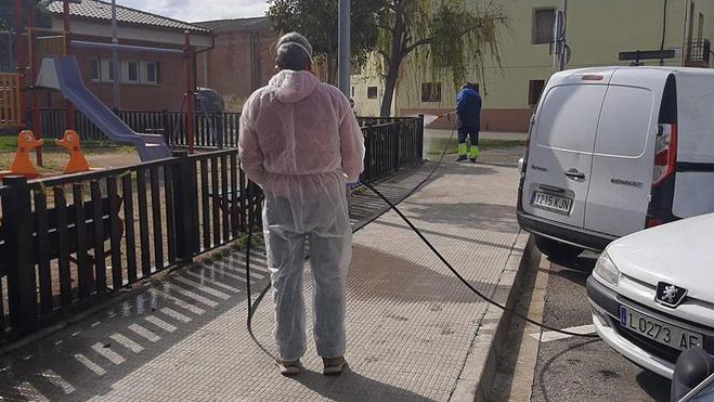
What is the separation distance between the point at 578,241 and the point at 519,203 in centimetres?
92

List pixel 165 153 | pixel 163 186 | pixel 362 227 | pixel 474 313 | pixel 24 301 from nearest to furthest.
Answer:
pixel 24 301 → pixel 474 313 → pixel 163 186 → pixel 362 227 → pixel 165 153

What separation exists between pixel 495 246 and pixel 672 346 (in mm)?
3860

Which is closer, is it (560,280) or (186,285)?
(186,285)

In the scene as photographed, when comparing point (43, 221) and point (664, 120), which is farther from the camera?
point (664, 120)

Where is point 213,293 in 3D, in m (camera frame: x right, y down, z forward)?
(-1.15, 0.74, 5.59)

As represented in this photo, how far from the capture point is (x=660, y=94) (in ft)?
18.5

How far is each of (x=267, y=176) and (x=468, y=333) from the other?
1.92 m

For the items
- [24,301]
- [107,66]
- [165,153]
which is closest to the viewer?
[24,301]

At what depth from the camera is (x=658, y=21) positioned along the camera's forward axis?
29.4 metres

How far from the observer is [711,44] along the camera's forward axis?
35.8 metres

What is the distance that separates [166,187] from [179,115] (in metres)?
13.8

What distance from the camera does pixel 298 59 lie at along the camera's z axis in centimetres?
387

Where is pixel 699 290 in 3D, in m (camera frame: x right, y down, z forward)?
(1.76, 0.46, 3.59)

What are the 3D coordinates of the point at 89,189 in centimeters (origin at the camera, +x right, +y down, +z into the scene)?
(-198, -9, 513)

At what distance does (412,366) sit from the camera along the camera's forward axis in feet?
13.8

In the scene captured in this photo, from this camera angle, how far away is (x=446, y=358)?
437 centimetres

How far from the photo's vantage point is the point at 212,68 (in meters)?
45.6

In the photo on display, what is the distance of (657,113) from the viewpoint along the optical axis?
18.5 feet

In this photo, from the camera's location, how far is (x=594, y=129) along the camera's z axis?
244 inches

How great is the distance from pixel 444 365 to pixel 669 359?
1255 millimetres

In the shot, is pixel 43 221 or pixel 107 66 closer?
pixel 43 221

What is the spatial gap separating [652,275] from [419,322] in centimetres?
172
